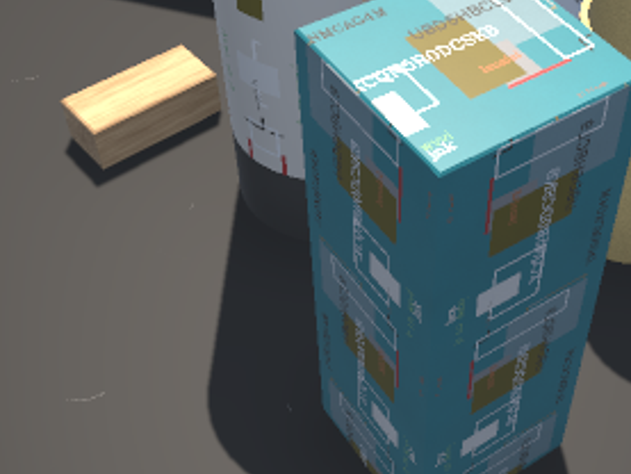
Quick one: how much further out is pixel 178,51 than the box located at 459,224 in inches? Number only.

10.9

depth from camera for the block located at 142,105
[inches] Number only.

20.1

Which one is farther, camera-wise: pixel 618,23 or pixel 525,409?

pixel 618,23

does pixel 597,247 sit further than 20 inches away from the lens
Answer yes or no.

No.

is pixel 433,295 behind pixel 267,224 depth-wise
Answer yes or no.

No.

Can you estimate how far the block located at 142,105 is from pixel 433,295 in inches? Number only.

10.6

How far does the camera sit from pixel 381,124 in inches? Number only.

10.3

